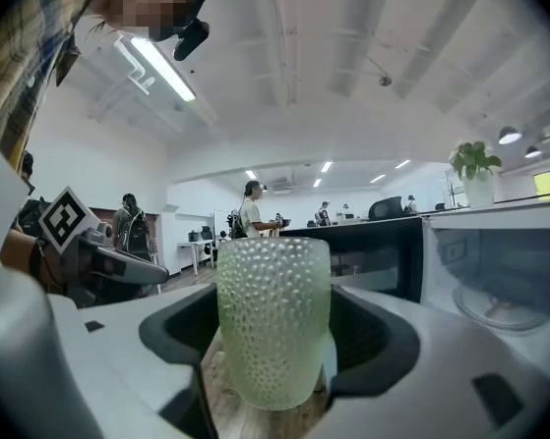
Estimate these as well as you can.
please estimate depth for the spot at (209, 109)
=> 222 cm
Which is further into the scene, the spot at (306, 124) or the dimpled pale-green cup seen at (274, 321)?
=> the spot at (306, 124)
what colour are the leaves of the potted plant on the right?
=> green
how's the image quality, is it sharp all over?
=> no, it's a bit soft and smeary, with wide-angle distortion and dark corners.
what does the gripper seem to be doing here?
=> it seems to be holding or grasping a cup between its jaws.
